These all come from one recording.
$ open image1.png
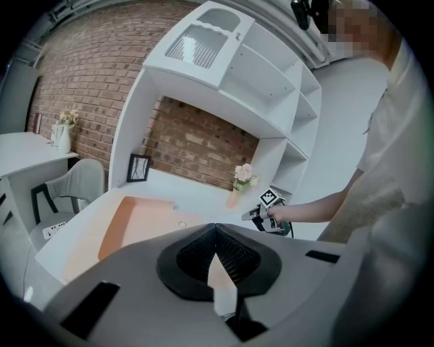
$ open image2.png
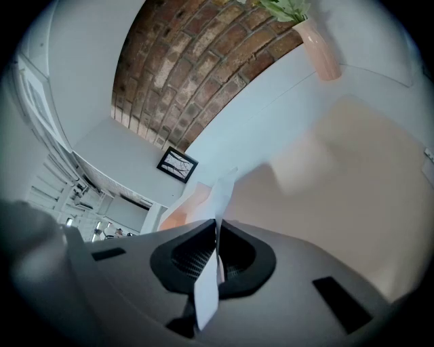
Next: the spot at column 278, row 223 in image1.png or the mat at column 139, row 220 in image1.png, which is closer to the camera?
The mat at column 139, row 220 in image1.png is closer.
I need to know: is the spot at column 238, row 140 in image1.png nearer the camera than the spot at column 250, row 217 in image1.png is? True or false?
false
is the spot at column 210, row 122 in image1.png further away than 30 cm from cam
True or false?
true
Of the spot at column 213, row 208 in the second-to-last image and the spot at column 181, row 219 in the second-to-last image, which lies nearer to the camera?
The spot at column 181, row 219 in the second-to-last image, I think.
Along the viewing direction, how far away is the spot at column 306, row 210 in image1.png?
Its depth is about 26.3 cm.
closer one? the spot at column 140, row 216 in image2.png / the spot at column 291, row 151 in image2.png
It's the spot at column 291, row 151 in image2.png.
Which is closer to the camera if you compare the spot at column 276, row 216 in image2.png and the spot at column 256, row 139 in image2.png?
The spot at column 276, row 216 in image2.png, it seems.
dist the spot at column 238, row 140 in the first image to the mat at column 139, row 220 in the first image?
Close to 72.5 cm.
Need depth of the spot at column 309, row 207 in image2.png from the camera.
It's about 8.3 cm away.
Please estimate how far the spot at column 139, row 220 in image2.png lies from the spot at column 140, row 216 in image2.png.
I'd say 7.2 cm.
